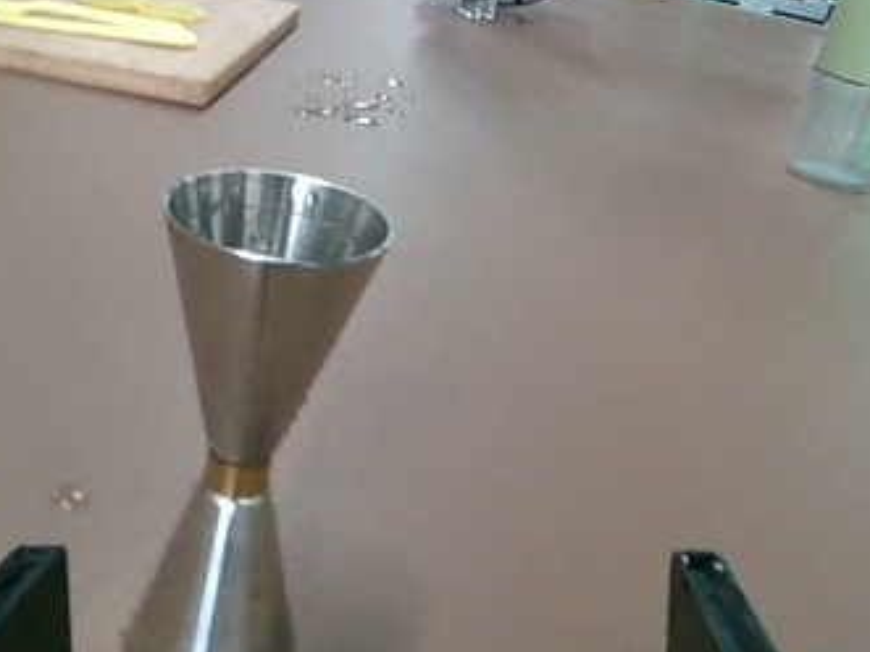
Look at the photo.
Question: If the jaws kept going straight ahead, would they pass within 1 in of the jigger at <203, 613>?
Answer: no

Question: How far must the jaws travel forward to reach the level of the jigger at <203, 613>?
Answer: 0.066 m

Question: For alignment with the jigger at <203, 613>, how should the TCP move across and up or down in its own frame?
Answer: left: 0.044 m / down: 0.043 m

